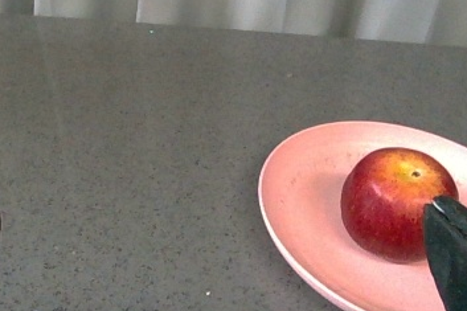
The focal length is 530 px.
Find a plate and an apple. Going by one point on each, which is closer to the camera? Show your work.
Plate: at (304, 219), depth: about 42.3 cm
Apple: at (389, 185), depth: about 36.2 cm
Depths: 36.2 < 42.3
Answer: apple
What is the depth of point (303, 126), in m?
0.54
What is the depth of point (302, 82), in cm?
61.8
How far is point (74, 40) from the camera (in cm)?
71.8
